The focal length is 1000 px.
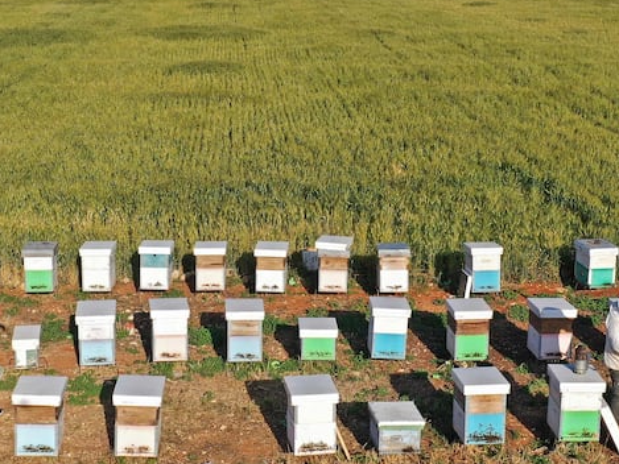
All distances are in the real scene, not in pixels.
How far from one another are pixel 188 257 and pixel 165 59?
81.2 ft

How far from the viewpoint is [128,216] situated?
17770 mm

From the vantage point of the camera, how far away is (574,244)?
15659mm

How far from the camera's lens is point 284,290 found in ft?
48.8

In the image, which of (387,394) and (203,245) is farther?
(203,245)

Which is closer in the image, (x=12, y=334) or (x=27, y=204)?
(x=12, y=334)

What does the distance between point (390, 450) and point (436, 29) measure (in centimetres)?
4137

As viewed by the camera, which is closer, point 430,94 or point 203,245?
point 203,245

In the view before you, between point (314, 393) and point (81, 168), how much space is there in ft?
42.4

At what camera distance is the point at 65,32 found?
49383 millimetres

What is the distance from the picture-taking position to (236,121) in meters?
27.5

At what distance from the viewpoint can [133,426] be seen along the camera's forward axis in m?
10.2

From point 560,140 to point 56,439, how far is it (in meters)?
17.6

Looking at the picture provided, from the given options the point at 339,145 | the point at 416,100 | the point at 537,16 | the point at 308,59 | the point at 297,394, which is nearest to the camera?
the point at 297,394

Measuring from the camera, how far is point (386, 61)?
39177mm

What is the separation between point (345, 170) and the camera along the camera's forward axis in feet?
70.6

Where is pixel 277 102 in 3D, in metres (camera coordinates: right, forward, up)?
(-0.97, 30.55, 4.00)

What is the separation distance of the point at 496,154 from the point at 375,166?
3.21 metres

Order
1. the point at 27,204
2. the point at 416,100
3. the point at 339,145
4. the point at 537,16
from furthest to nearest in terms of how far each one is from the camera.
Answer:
the point at 537,16 > the point at 416,100 > the point at 339,145 > the point at 27,204

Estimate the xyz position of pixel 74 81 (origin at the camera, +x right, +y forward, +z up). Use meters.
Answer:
(-8.19, 34.59, 5.27)

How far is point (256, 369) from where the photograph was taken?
12.5m

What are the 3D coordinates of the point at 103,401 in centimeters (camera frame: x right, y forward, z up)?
(-241, 1171, -198)

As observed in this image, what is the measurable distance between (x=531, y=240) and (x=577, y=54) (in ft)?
85.6
